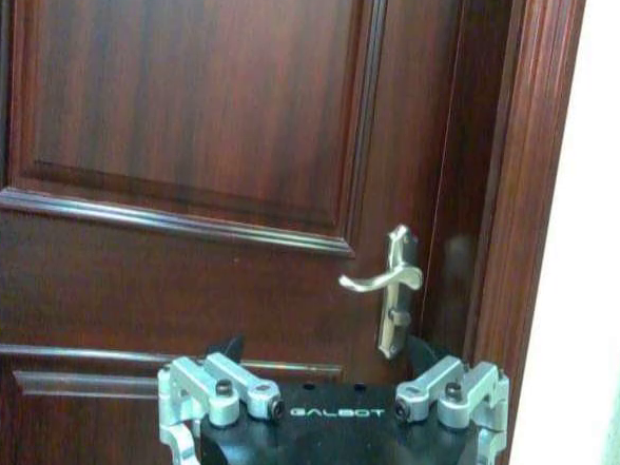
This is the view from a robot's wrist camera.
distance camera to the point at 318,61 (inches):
17.4
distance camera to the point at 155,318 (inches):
17.0
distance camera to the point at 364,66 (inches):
17.9
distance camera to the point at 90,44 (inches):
15.2
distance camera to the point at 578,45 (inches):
14.8
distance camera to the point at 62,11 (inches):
14.8
